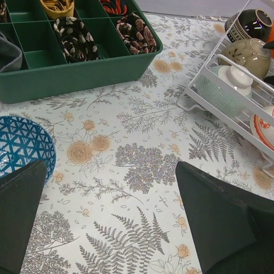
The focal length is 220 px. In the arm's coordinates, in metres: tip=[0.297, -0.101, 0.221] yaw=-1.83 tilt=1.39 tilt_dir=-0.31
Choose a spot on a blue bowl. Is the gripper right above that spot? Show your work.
Blue bowl: at (3, 150)
Where the gripper would land: (72, 217)
Error right in the image ~ -0.108 m
Error up in the image ~ 0.082 m
Image right, in the arm's axes = (cos(yaw), sin(yaw)) = (cos(-1.83), sin(-1.83)) = (-0.256, -0.967)
Image up, in the arm's axes = (-sin(yaw), cos(yaw)) = (0.967, -0.256)
Move = error right * image right + error up * image up = -0.108 * (-0.256, -0.967) + 0.082 * (0.967, -0.256) = (0.107, 0.083) m
New position = tip + move = (0.297, -0.101) + (0.107, 0.083) = (0.404, -0.018) m
Length of the move = sqrt(0.107**2 + 0.083**2) = 0.135 m
Lined up (within 0.02 m)? 0.135 >= 0.02, so no
